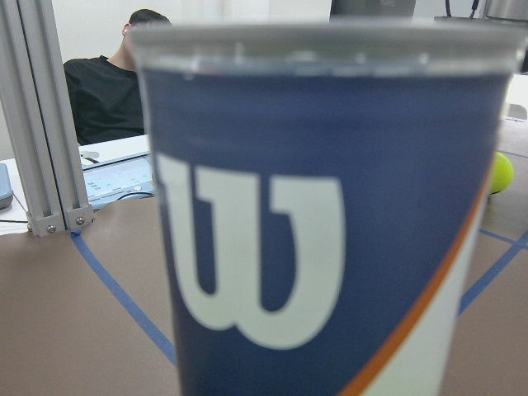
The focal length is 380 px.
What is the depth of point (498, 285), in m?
0.387
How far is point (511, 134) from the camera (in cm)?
92.7
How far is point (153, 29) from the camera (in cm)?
17.2
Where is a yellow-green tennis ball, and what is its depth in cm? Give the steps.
Position in the image: (503, 173)
Opposite edges: (499, 191), (506, 156)
Apparent span = √((506 − 499)² + (191 − 156)²) = 36 px
Physical span ≈ 5.2 cm
Depth = focal length × physical span / apparent span = 380 × 5.2 / 36 = 54.9 cm
